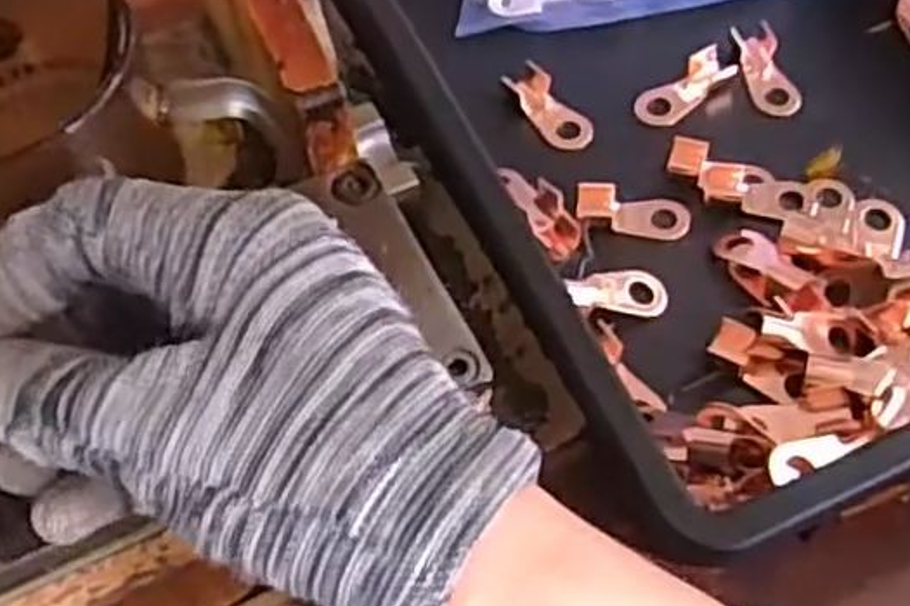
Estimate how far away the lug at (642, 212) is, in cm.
40.5
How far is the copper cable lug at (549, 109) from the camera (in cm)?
43.6
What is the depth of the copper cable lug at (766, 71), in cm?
44.3
